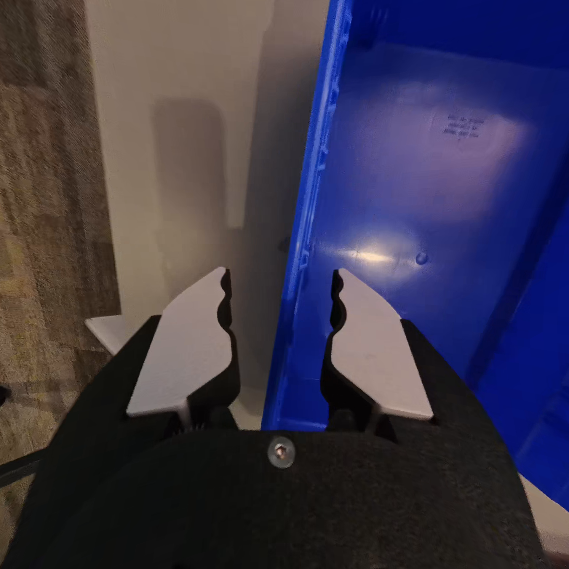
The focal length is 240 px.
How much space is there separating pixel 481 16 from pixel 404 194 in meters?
0.093

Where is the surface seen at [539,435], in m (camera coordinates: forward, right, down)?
(0.177, 0.189, 0.112)

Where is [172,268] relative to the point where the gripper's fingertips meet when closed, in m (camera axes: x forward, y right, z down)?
(0.060, -0.095, -0.006)

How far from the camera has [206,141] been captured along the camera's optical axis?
0.175 metres

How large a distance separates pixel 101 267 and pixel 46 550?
1.162m

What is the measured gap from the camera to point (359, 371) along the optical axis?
0.071 m

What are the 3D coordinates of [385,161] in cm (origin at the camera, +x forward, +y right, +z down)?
(17.5, 7.4, -9.0)

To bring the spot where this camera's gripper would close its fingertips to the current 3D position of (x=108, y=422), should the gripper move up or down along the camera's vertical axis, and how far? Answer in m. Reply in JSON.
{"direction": "down", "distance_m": 0.041}

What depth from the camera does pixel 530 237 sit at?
18.6 cm

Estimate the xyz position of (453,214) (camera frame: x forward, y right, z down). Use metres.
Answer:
(0.184, 0.130, -0.054)

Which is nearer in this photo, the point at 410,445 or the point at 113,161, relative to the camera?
the point at 410,445

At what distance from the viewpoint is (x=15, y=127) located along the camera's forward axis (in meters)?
0.825

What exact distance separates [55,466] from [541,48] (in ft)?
0.929

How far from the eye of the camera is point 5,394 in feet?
3.824

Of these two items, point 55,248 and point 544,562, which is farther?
point 55,248

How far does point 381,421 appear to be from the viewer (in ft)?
0.204

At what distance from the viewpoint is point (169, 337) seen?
8.1 centimetres

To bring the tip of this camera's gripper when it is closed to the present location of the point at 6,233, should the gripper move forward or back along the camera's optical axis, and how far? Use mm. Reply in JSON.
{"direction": "forward", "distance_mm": 793}

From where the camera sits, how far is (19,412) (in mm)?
1214

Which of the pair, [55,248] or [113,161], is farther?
[55,248]

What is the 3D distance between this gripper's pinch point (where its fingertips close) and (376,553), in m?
0.119

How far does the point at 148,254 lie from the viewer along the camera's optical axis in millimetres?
201

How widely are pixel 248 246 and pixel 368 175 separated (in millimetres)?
107

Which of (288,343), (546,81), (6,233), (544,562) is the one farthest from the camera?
(6,233)

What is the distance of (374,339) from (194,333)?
0.204 feet

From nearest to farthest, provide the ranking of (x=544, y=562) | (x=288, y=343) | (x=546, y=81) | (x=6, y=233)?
(x=544, y=562)
(x=288, y=343)
(x=546, y=81)
(x=6, y=233)

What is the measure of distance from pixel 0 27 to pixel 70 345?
1129 mm
